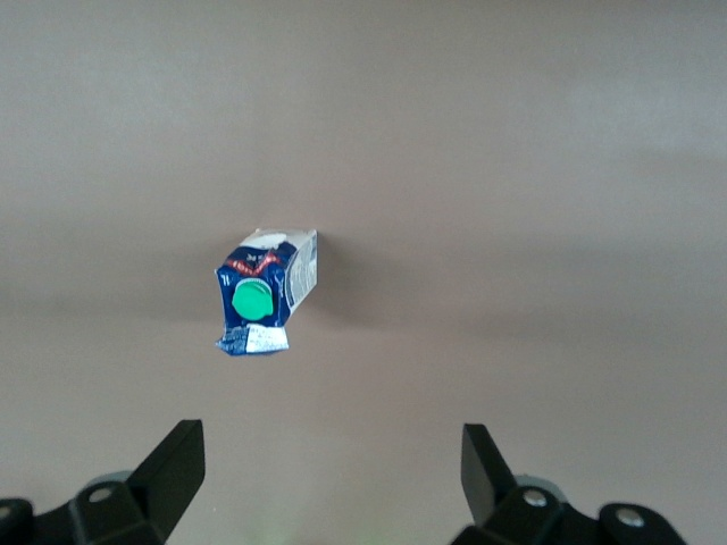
(1) Estimate the camera's range to the point at column 337, row 172.
Solution: 0.520 m
(2) Estimate the camera's range to the point at column 486, row 204.
Solution: 0.526 m
(3) What is the direct line distance between the point at column 358, row 439 and the point at column 486, row 204?
Solution: 0.367 m
